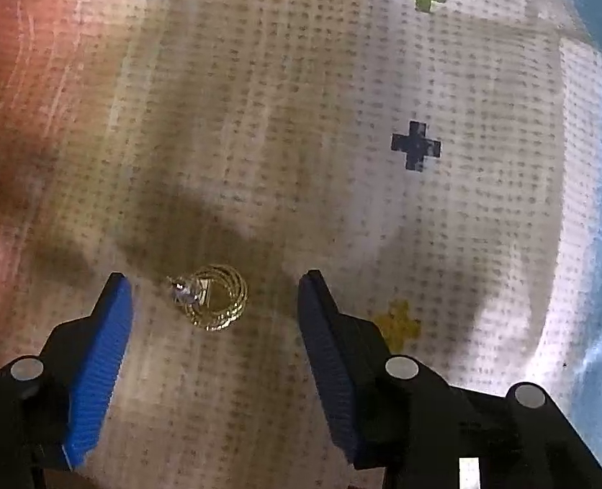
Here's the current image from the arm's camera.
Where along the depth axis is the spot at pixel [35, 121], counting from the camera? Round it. 13 centimeters
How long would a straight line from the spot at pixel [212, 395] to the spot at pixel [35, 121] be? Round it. 11 centimeters
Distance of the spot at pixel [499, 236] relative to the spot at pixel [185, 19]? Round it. 13 centimeters
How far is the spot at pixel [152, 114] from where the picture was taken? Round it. 13 centimeters
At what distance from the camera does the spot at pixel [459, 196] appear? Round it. 13 centimeters
